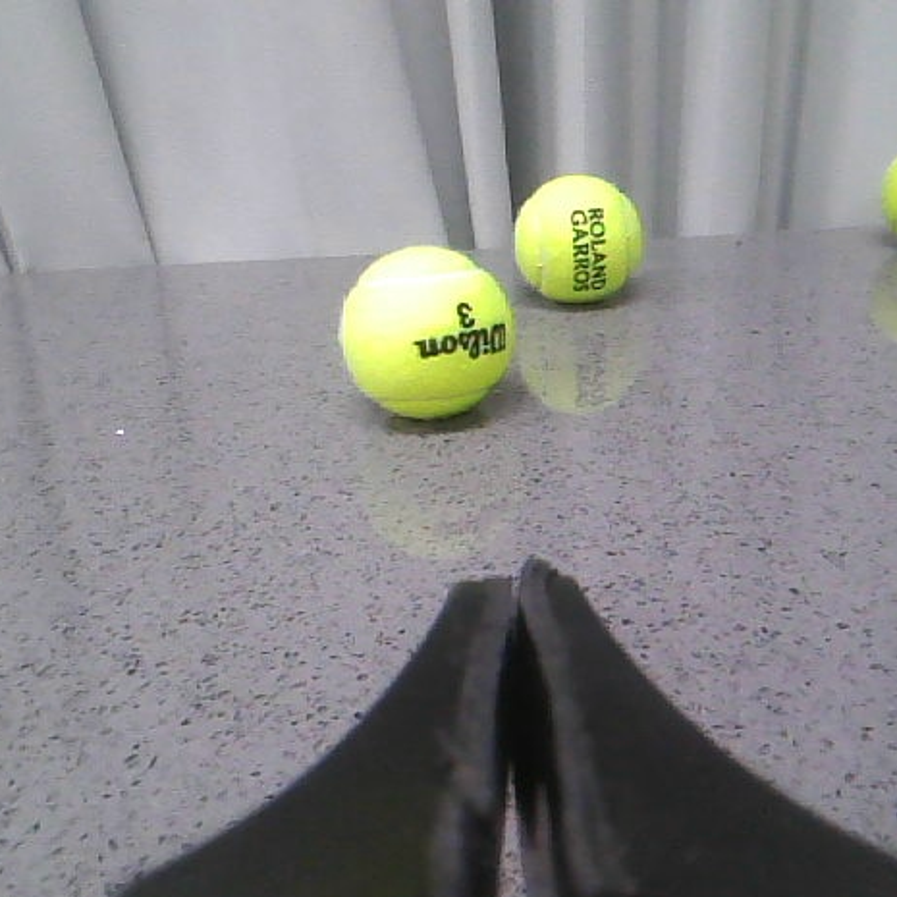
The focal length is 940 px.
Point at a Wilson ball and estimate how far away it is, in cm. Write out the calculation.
Location: (429, 328)
Endpoints: (340, 332), (514, 332)
Apparent size = 514 - 340 = 174 px
Actual size ≈ 6.7 cm
Depth = focal length · actual size / apparent size = 940 · 6.7 / 174 = 36.2 cm
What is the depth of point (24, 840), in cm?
20.1
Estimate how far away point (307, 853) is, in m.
0.062
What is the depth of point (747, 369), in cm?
41.8
